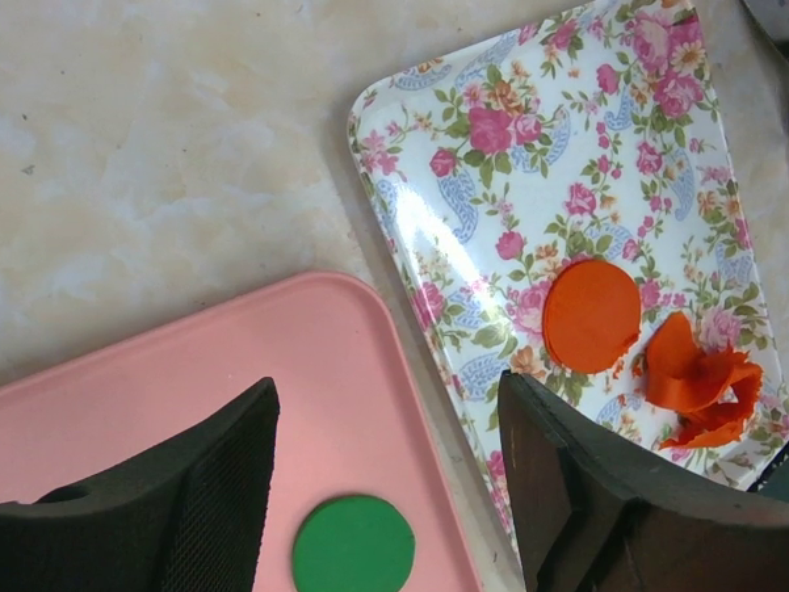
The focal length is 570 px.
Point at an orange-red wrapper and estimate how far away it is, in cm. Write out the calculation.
Location: (590, 317)
Edge pixels: (591, 259), (591, 373)
Apparent span = 373 - 259 = 114 px
Real span ≈ 6.3 cm
Depth = focal length · real span / apparent span = 570 · 6.3 / 114 = 31.5 cm
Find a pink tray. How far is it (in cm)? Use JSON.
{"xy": [336, 374], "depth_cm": 26.2}
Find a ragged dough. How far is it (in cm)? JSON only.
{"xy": [700, 383], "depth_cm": 32.5}
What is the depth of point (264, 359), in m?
0.249
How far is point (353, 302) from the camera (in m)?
0.261
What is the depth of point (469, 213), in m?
0.279
